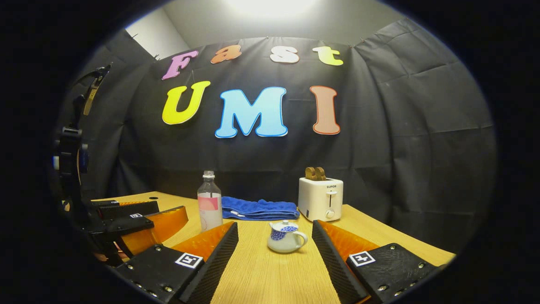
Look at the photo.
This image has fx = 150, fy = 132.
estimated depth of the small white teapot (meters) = 0.250
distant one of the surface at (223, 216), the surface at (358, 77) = surface at (358, 77)
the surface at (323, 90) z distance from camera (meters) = 0.722
